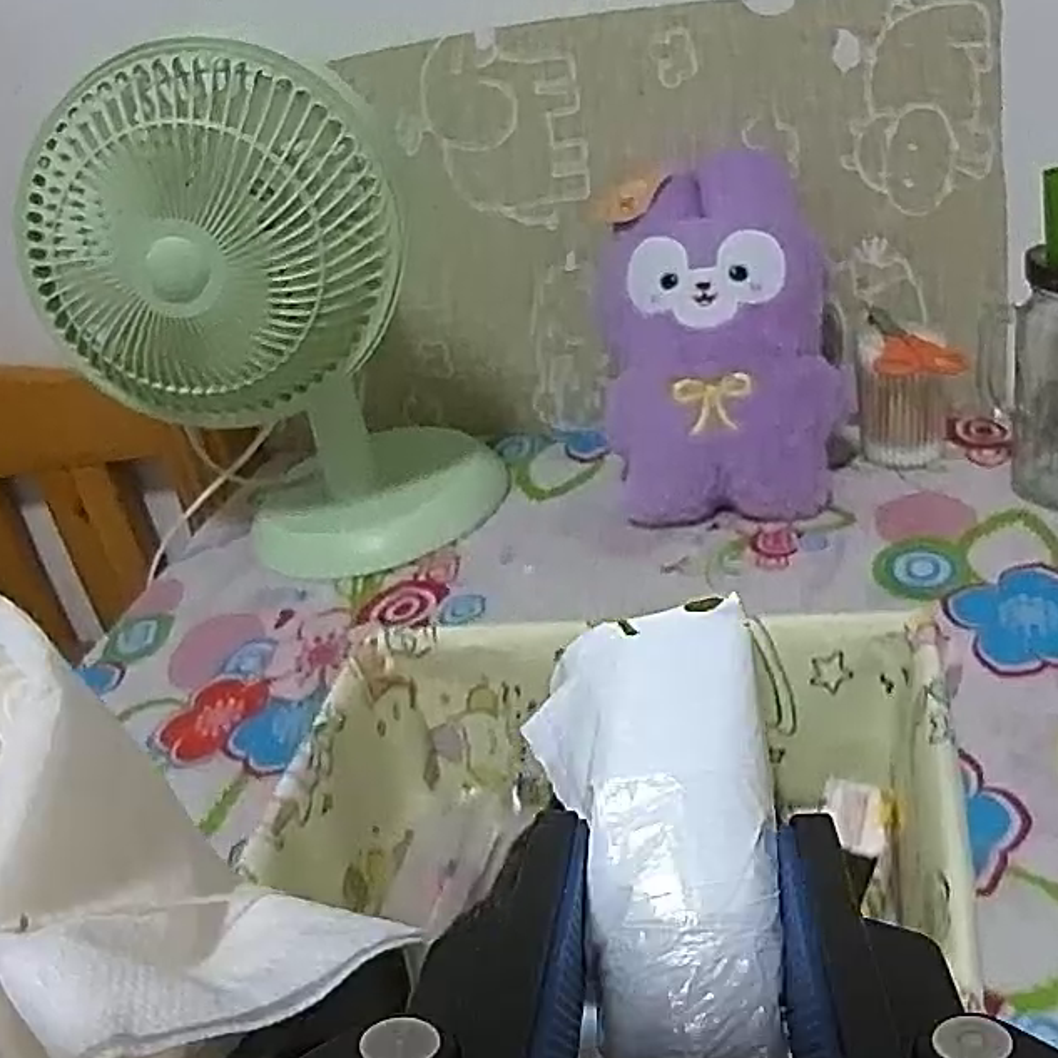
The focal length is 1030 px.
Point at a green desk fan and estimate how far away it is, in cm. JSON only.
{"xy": [221, 263], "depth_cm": 44.8}
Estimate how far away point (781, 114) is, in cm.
59.4
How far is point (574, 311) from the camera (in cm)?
68.5
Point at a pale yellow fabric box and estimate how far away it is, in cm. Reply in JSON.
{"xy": [945, 761], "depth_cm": 27.1}
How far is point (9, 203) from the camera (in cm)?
67.1
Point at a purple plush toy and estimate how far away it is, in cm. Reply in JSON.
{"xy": [722, 345], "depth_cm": 55.8}
